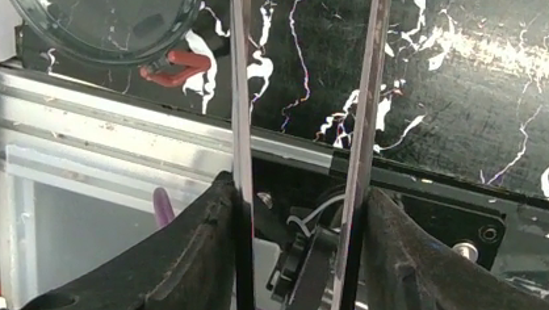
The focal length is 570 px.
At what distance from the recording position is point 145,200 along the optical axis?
1.522 feet

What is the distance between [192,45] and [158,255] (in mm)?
313

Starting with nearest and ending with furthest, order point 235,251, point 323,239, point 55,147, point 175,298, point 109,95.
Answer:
point 175,298
point 235,251
point 323,239
point 109,95
point 55,147

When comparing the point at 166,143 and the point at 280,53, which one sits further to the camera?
the point at 166,143

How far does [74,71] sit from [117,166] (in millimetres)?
80

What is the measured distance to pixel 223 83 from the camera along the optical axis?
0.400m

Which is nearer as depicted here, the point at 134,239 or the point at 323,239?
the point at 323,239

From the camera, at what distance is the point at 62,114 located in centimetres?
45.0

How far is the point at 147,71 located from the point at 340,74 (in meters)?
0.127

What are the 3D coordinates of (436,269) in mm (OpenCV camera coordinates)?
(25, 18, 88)

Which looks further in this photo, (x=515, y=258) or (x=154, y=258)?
(x=515, y=258)

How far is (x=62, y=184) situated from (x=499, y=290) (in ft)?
1.473

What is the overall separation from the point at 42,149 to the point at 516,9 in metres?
0.370

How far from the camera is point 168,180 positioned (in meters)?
0.449

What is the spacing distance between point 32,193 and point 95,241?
66mm

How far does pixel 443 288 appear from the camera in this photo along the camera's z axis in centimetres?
8.0

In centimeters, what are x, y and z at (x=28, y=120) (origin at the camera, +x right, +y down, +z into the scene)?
(-19.5, -2.8, 46.1)

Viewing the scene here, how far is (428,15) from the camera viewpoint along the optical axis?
346 mm

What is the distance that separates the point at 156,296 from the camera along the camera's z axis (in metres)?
0.078

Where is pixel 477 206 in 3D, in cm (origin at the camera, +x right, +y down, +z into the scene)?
(14.2, 3.6, 39.2)

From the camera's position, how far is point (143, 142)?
442 mm

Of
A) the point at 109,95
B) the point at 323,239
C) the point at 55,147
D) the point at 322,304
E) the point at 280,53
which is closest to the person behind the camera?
the point at 322,304

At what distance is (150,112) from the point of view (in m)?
0.428
